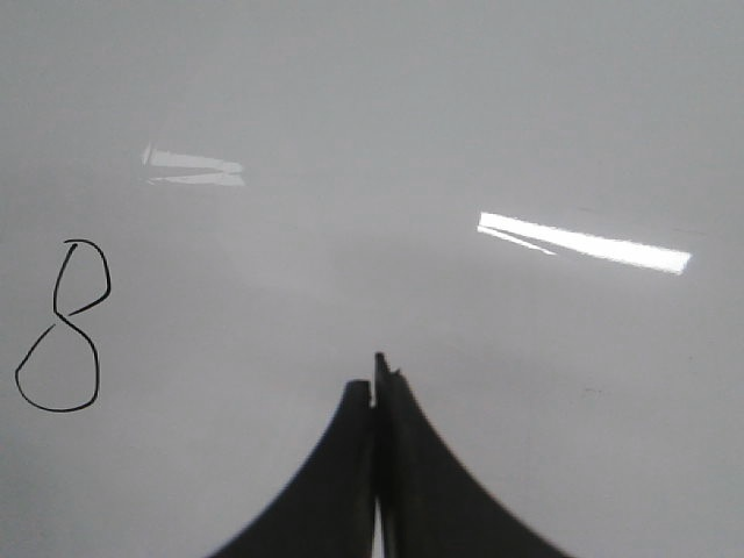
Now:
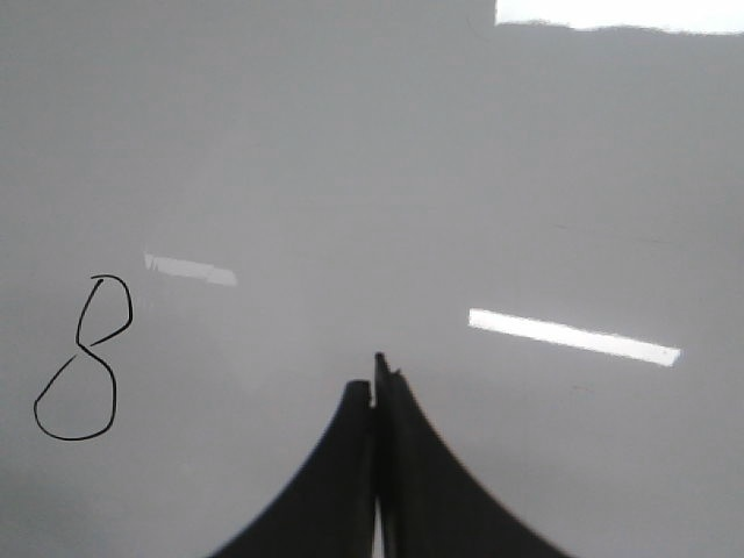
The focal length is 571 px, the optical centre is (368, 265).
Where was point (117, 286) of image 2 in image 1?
[93, 252]
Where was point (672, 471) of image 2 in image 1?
[682, 486]
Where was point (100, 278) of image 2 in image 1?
[74, 242]
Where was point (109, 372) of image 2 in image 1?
[90, 344]
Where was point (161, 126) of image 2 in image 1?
[132, 69]
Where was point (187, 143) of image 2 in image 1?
[163, 92]
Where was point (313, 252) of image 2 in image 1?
[305, 227]
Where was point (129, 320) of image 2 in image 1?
[108, 290]
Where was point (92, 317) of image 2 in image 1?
[68, 285]
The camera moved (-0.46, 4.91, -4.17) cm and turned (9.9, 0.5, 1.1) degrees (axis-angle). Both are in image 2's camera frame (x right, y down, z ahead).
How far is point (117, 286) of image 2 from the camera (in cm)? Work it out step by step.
Match in image 1: (93, 252)
Lens distortion: small
With the camera's turn undone = (93, 252) rotated by (-9.9, -0.5, -1.1) degrees = (84, 357)
Disparity in y = 357 - 286 = 71 px
Pixels from centre = 357 - 265 = 92 px
Depth = (focal length × move down - pixels from centre × move ahead) / disparity = (571 × 4.91 - 92 × (-4.17)) / 71 = (2803.61 - (-383.64)) / 71 = 3187.25 / 71 = 44.9 cm
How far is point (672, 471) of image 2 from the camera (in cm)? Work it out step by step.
Match in image 1: (682, 486)
Lens distortion: small
With the camera's turn undone = (682, 486) rotated by (-9.9, -0.5, -1.1) degrees = (708, 601)
Disparity in y = 601 - 471 = 130 px
Pixels from centre = 601 - 265 = 336 px
Depth = (focal length × move down - pixels from centre × move ahead) / disparity = (571 × 4.91 - 336 × (-4.17)) / 130 = (2803.61 - (-1401.12)) / 130 = 4204.73 / 130 = 32.3 cm
